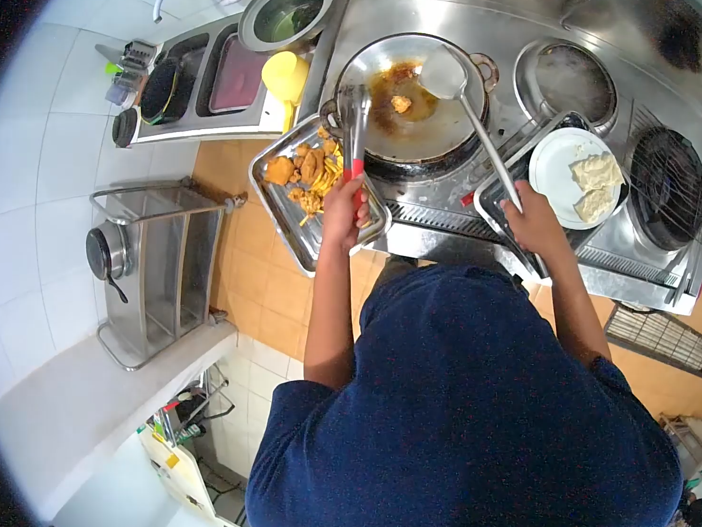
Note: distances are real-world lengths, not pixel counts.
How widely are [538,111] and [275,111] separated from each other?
71.5 cm

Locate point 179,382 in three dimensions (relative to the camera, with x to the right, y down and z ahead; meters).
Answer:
(-1.049, 0.669, 1.396)

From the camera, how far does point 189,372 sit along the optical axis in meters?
1.468

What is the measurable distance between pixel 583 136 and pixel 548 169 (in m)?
0.118

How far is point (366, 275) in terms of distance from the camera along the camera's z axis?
1.514m

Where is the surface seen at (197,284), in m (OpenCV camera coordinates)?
(-0.927, 0.119, 1.571)

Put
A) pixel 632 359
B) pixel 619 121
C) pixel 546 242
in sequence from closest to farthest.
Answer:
1. pixel 546 242
2. pixel 619 121
3. pixel 632 359

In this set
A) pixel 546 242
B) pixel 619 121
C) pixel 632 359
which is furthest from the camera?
pixel 632 359

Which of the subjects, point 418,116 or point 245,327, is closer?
point 418,116

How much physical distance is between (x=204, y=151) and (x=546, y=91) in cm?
173.7

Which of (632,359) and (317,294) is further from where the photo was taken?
(632,359)

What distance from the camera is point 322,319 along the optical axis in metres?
0.471

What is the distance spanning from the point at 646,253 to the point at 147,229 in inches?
70.75

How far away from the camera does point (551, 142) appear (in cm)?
46.7

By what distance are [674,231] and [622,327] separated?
1180mm

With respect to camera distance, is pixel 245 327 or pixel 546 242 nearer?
pixel 546 242

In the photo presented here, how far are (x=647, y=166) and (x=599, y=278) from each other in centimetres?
36.1

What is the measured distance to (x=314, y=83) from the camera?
0.662 m

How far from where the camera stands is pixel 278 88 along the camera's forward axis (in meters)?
0.676

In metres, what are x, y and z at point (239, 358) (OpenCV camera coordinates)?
(-0.836, 0.667, 1.941)

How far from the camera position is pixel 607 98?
0.436m

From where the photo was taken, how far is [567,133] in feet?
1.452

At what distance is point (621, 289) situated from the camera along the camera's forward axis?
0.539 m
